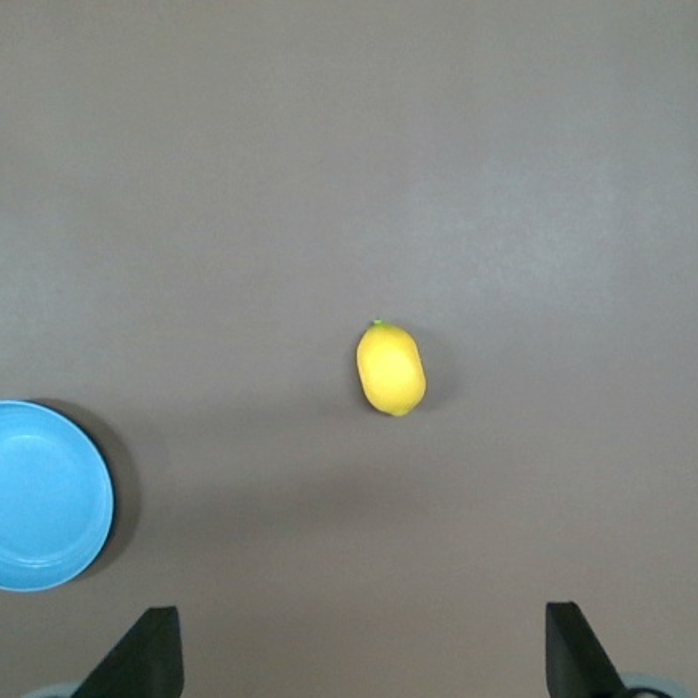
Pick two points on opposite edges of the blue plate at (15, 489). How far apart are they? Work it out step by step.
Real span ≈ 19.5 cm
Edge pixels: (16, 402), (16, 589)
Span in the image = 589 - 402 = 187 px
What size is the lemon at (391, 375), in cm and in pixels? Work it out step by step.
Real span ≈ 9.2 cm
Edge pixels: (377, 320), (402, 414)
Span in the image = sqrt((402 - 377)^2 + (414 - 320)^2) = 97 px
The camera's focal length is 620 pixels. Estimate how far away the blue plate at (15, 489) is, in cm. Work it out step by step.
Distance = focal length * real span / span in the image = 620 * 19.5 / 187 = 64.7 cm
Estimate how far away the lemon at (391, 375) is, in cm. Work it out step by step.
Distance = focal length * real span / span in the image = 620 * 9.2 / 97 = 58.8 cm
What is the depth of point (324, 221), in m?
0.60
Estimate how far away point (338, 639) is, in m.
0.65
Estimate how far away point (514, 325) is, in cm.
60.7
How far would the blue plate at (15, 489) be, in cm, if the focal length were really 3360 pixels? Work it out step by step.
Distance = focal length * real span / span in the image = 3360 * 19.5 / 187 = 350.4 cm
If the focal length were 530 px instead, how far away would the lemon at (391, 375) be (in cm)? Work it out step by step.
Distance = focal length * real span / span in the image = 530 * 9.2 / 97 = 50.3 cm
